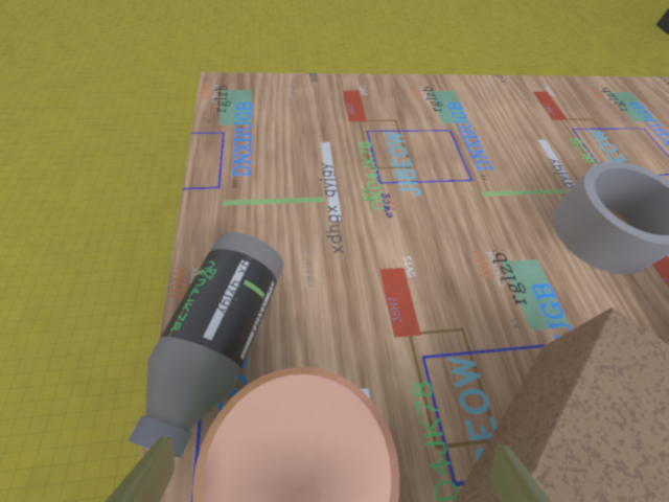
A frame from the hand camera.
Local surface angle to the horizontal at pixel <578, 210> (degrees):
90
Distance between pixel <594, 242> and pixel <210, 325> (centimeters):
32
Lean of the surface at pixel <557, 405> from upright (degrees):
1
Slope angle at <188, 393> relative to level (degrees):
39
